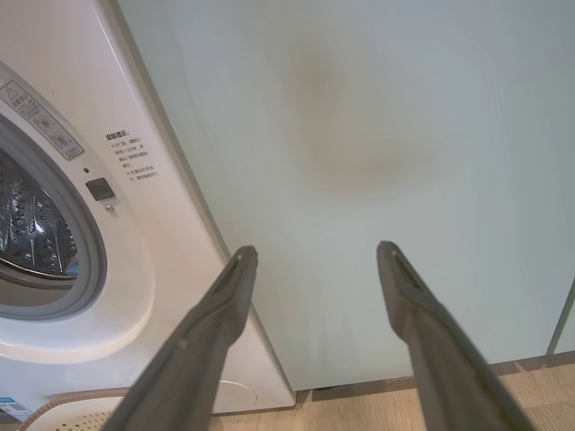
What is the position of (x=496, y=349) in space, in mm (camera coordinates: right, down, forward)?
(312, 202, 401)

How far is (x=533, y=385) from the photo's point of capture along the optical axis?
43.6cm

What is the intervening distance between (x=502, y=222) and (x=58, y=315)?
57.6cm

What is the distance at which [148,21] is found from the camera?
0.22 meters

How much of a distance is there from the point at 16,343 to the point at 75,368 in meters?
0.10

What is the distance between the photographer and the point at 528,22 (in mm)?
190

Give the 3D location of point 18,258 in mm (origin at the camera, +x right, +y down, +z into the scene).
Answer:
(-440, 70, 501)

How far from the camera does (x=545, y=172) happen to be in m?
0.25

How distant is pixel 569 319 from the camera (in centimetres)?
35.5

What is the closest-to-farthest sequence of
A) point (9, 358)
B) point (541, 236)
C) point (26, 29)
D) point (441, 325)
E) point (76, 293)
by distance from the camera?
point (441, 325) → point (26, 29) → point (541, 236) → point (76, 293) → point (9, 358)

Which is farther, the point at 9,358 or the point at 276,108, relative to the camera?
the point at 9,358

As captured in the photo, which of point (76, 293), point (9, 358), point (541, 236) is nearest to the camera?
point (541, 236)

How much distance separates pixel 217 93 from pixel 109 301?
32.1 cm

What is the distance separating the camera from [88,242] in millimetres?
348

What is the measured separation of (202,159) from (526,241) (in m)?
0.35

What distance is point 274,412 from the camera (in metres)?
0.53

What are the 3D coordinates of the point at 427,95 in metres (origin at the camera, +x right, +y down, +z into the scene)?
(0.114, -0.098, 0.227)

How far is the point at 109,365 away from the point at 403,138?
1.678ft

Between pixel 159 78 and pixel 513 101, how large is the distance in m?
0.29

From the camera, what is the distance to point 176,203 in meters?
0.29

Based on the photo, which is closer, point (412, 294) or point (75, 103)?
point (412, 294)

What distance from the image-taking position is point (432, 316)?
2.71 inches

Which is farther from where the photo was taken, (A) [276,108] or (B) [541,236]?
(B) [541,236]
